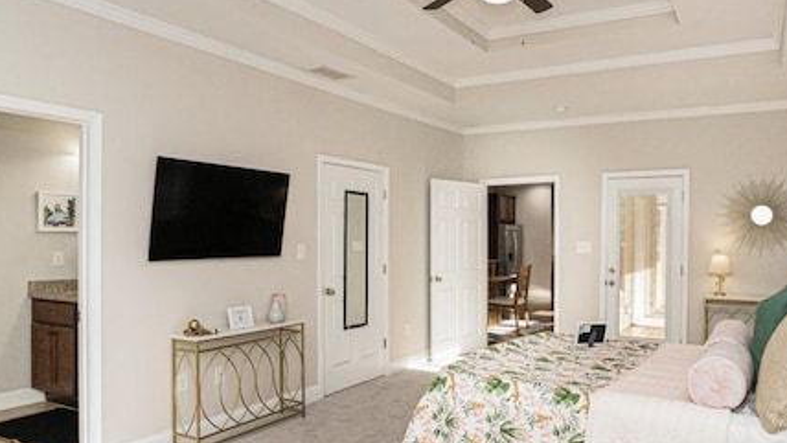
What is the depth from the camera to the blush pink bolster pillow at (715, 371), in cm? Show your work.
Opposite edges: (719, 341), (719, 409)
True size across the line of sight: about 25.4 cm
Size in the image = 409 - 341 = 68 px
Focal length: about 610 px
Distance = focal length * true size / size in the image = 610 * 25.4 / 68 = 227.9 cm
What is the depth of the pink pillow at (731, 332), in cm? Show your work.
Opposite edges: (708, 335), (752, 335)
True size across the line of sight: about 21.9 cm
Size in the image = 752 - 708 = 44 px
Distance = focal length * true size / size in the image = 610 * 21.9 / 44 = 303.6 cm
